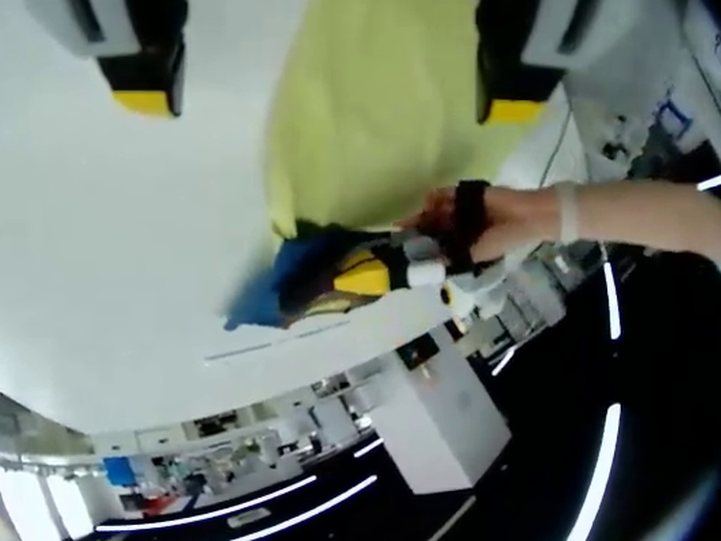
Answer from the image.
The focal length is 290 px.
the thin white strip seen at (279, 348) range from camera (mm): 511
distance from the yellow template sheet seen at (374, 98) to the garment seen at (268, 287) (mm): 200
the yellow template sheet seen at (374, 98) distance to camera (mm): 171
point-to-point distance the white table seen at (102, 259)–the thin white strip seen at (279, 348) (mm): 397
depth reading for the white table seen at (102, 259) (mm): 148
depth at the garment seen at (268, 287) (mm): 273
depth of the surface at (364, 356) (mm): 1133
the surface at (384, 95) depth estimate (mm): 173
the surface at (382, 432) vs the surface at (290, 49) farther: surface at (382, 432)
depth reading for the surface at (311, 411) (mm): 2349
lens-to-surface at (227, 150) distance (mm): 150
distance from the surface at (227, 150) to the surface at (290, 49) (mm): 73
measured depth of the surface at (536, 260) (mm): 5206
